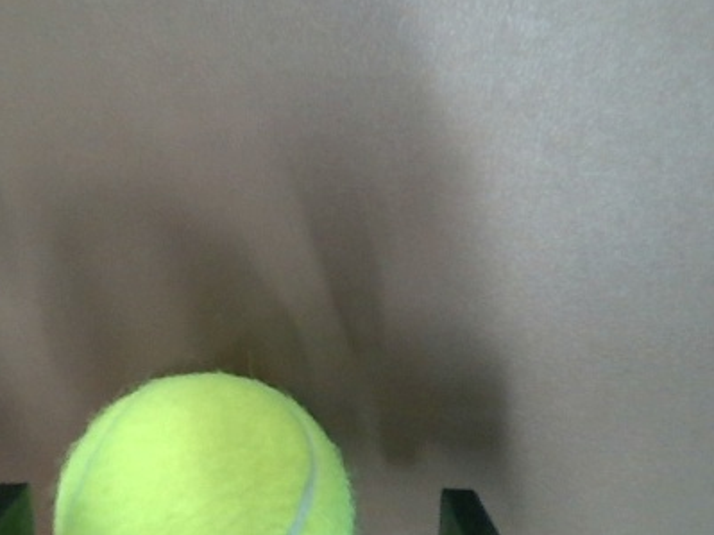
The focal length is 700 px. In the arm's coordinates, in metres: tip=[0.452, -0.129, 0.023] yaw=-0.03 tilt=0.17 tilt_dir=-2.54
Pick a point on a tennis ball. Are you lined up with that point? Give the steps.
Tennis ball: pixel (203, 514)
Spot straight below the gripper: (243, 505)
Offset right in the picture ≈ -0.002 m
Offset up in the picture ≈ 0.017 m
Picture right, in the arm's axes = (cos(yaw), sin(yaw)) = (cos(-0.03), sin(-0.03)) = (1.000, -0.030)
Picture up, in the arm's axes = (-sin(yaw), cos(yaw)) = (0.030, 1.000)
Move = offset right × picture right + offset up × picture up = -0.002 × (1.000, -0.030) + 0.017 × (0.030, 1.000) = (-0.001, 0.017) m
Goal = tip + move = (0.452, -0.129) + (-0.001, 0.017) = (0.451, -0.112) m
Distance to move = √((-0.001)² + 0.017²) = 0.017 m
Lined up (within 0.02 m)? 0.017 < 0.02, so yes
